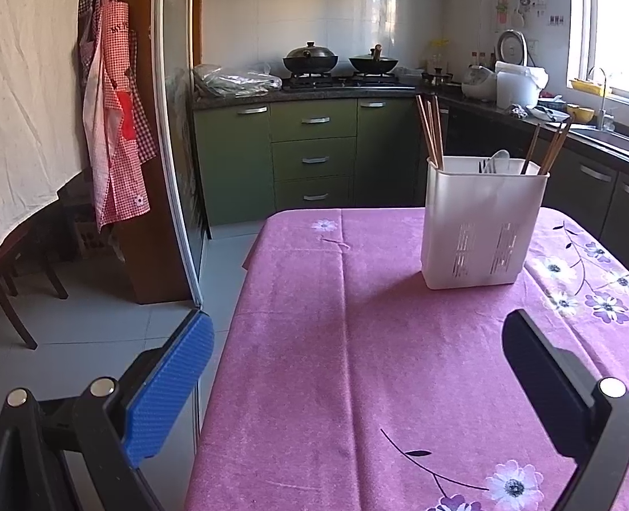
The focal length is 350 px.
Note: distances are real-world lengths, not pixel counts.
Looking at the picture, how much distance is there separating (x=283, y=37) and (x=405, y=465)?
2.31 m

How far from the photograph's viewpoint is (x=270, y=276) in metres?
0.47

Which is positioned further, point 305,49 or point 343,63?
point 343,63

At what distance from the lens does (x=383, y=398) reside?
299 millimetres

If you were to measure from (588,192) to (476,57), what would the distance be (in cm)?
140.1

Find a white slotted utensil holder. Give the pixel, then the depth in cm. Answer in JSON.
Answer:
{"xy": [478, 224], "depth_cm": 36.9}

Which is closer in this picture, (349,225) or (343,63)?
(349,225)

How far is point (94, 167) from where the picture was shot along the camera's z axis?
1000 mm

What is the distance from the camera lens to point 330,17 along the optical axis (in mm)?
1914

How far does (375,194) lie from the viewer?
6.795 ft

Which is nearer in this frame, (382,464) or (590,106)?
(382,464)

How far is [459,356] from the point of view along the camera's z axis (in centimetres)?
33.0

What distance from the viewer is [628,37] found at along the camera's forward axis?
0.90m

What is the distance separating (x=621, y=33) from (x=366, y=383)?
1.93m

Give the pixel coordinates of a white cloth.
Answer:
(1, 41)

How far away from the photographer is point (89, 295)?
1.54 m

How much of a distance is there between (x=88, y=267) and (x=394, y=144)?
6.346ft

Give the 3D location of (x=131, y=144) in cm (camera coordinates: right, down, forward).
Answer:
(-64.2, -35.8, 105.1)

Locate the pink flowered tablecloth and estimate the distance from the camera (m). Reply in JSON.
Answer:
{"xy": [361, 383], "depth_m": 0.315}

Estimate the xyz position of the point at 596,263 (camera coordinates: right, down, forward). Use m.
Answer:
(0.450, 0.027, 0.432)
